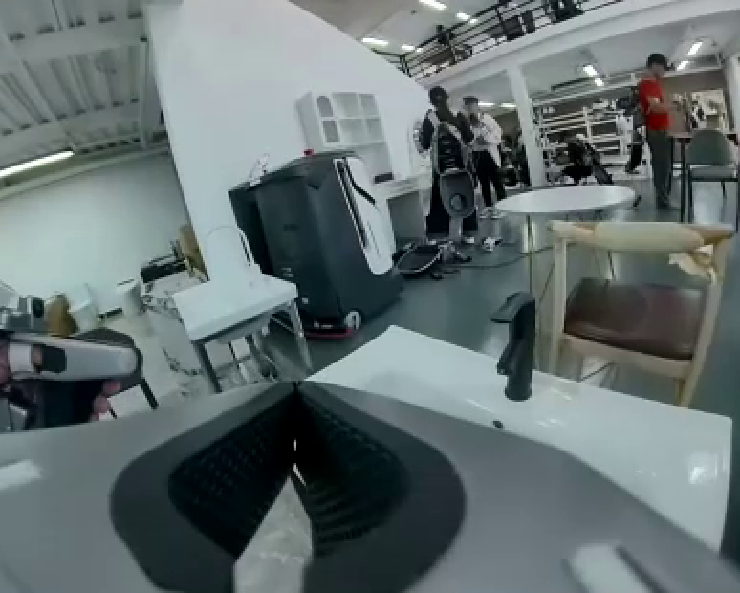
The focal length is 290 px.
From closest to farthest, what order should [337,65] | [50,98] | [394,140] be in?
[50,98] < [337,65] < [394,140]

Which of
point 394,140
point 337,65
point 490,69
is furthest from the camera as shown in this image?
point 490,69

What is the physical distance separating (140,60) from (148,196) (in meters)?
2.843

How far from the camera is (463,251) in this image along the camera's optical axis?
8.919ft

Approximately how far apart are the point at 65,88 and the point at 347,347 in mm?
3605

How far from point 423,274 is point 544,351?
1.244 m

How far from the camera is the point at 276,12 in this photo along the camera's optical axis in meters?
2.195

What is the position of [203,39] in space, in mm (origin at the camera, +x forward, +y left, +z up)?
(1726, 1431, 2371)

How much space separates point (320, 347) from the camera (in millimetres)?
1675

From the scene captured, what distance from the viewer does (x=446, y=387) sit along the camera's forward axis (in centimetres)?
56.6

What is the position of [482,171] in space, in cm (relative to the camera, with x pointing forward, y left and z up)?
(344.5, -147.5, 150.8)

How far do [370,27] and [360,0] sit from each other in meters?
0.691

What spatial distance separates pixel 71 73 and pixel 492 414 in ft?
12.061

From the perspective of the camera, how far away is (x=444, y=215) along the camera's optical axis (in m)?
2.973

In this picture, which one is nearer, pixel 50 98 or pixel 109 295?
pixel 50 98

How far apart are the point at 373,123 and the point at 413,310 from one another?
2577 mm

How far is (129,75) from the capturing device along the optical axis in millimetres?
1765

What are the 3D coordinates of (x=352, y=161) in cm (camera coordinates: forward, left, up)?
(167.6, 8.3, 83.0)

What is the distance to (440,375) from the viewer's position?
0.594 metres

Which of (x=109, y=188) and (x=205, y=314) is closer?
(x=205, y=314)

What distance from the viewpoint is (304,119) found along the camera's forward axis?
2.683 m

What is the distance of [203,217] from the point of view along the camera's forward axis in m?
1.612

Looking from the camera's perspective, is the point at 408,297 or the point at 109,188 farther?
the point at 109,188
